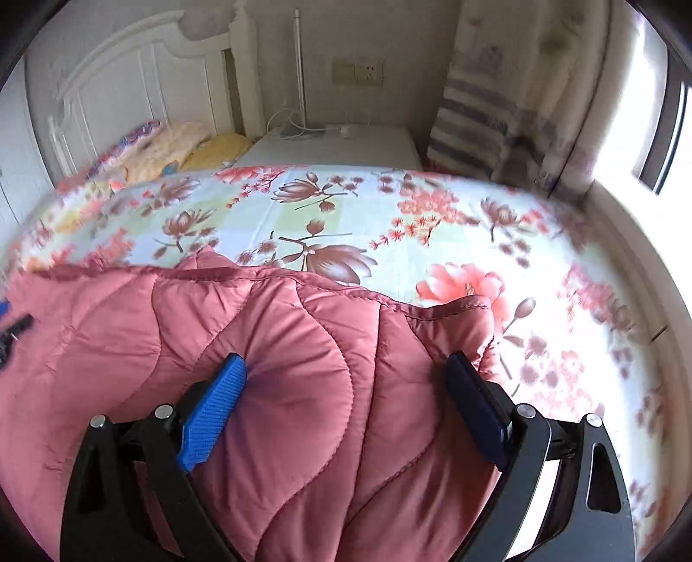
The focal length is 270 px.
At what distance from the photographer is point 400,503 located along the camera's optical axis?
0.074 meters

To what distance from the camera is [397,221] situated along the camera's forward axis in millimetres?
236

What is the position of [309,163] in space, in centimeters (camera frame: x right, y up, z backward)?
(-9.5, 31.3, -62.2)

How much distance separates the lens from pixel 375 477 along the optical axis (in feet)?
0.273

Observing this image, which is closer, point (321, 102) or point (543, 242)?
point (543, 242)

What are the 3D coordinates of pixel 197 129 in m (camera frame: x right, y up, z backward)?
(-0.560, 0.588, -0.756)

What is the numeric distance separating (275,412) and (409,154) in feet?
2.387

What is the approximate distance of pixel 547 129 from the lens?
307 mm

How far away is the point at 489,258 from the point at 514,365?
10.0 cm

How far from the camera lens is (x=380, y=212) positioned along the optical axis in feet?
0.799

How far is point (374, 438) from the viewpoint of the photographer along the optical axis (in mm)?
94

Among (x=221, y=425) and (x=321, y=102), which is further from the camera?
(x=321, y=102)

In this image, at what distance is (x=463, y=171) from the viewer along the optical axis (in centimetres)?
59.3

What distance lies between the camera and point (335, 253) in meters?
0.211

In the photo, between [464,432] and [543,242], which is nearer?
[464,432]

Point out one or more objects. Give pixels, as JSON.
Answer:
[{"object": "bright window", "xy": [649, 108]}]

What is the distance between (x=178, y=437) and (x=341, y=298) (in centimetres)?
9.8

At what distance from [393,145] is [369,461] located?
0.786m
